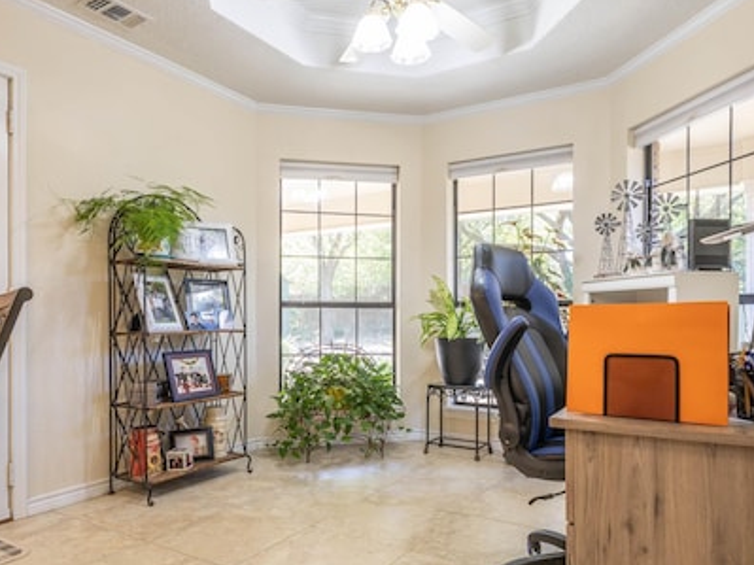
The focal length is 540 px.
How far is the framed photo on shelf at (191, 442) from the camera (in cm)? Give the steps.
Edge pixels: (170, 443), (212, 443)
Physical size ≈ 25.9 cm
Apparent size = 212 - 170 = 42 px
Depth = focal length · physical size / apparent size = 540 · 25.9 / 42 = 333.0 cm
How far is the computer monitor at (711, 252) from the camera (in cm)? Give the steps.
Edge pixels: (708, 218), (708, 270)
Physical size ≈ 24.6 cm
Apparent size = 270 - 218 = 52 px
Depth = focal length · physical size / apparent size = 540 · 24.6 / 52 = 255.5 cm
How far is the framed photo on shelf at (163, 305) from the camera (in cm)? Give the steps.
Edge pixels: (150, 269), (163, 333)
Physical size ≈ 37.2 cm
Apparent size = √((163 - 150)² + (333 - 269)²) = 65 px
Depth = focal length · physical size / apparent size = 540 · 37.2 / 65 = 309.0 cm
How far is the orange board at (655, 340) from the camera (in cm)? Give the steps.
Edge pixels: (567, 363), (729, 363)
Physical size ≈ 34.8 cm
Apparent size = 729 - 567 = 162 px
Depth = focal length · physical size / apparent size = 540 · 34.8 / 162 = 116.0 cm
